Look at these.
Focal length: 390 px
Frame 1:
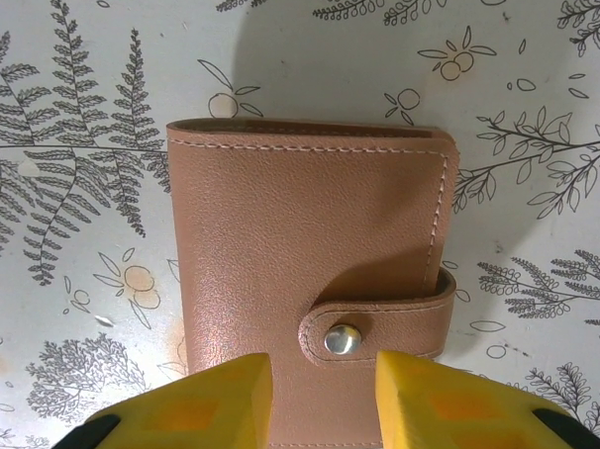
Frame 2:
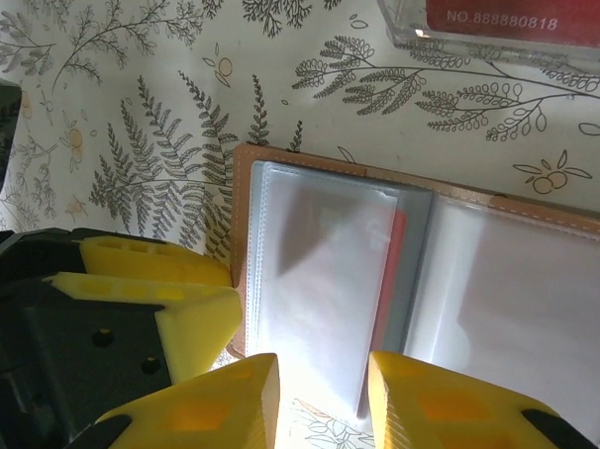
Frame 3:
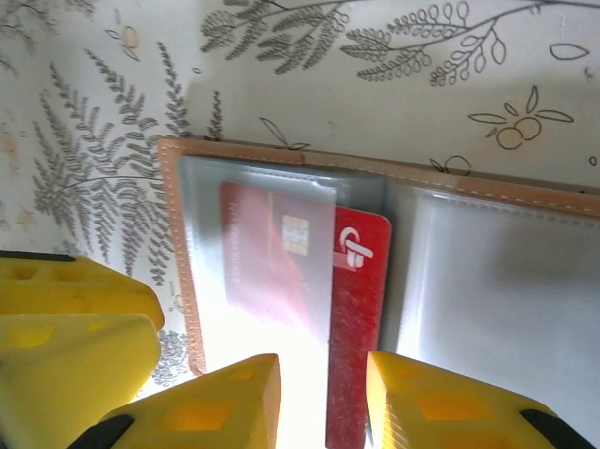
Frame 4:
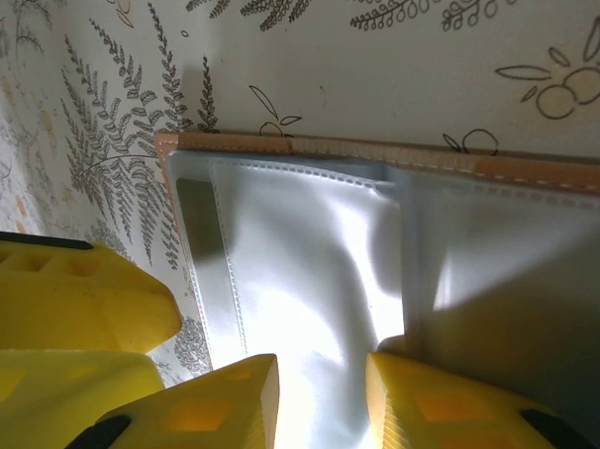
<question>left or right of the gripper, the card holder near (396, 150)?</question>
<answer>Right</answer>
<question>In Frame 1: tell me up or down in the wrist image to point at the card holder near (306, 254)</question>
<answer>Up</answer>
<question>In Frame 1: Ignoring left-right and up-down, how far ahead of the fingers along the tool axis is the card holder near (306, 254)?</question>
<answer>1.6 cm</answer>
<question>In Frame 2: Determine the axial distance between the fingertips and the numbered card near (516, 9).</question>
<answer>3.8 cm</answer>
